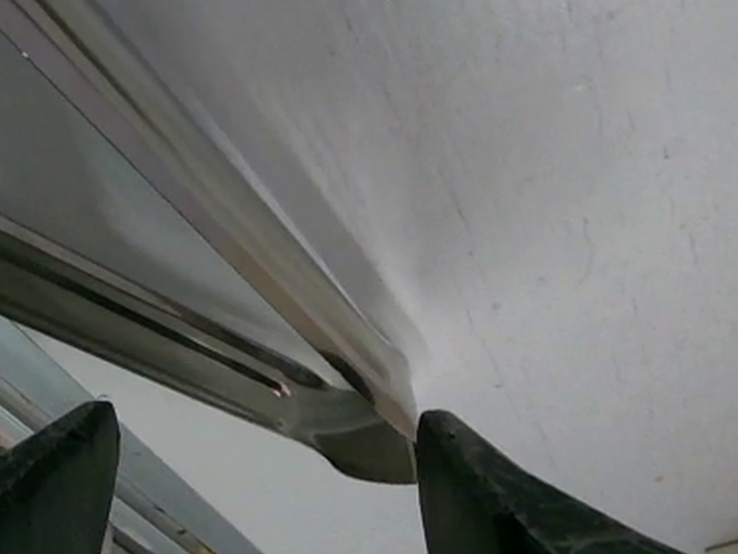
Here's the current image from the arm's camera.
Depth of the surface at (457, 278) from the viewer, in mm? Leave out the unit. 180
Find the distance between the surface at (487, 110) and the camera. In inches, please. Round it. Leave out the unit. 6
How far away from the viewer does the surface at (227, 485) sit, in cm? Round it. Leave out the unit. 23
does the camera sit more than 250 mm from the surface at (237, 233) no
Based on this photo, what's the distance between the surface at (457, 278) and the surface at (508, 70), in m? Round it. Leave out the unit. 0.06
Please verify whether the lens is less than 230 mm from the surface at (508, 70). yes
